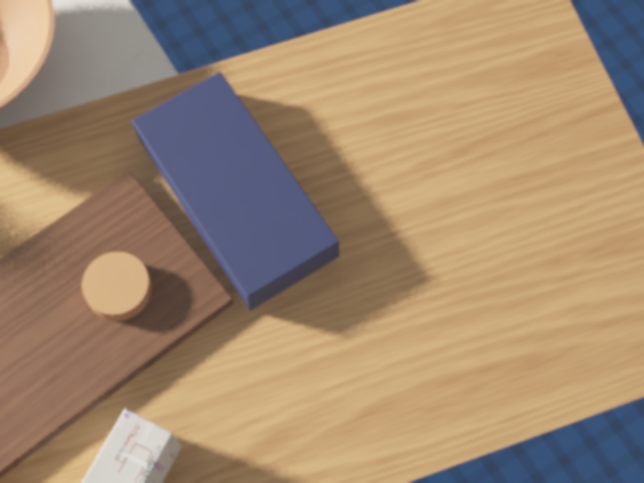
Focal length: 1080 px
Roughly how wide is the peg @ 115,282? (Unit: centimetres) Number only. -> 4.0
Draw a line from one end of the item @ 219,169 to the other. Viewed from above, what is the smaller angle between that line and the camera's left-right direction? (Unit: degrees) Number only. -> 57
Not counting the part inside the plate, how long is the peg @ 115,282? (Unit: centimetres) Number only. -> 1.3
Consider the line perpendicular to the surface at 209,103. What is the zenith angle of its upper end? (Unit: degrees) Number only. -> 0
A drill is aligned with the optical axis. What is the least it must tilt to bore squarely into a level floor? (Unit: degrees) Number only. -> 21
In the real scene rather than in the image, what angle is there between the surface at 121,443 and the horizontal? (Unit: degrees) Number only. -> 0
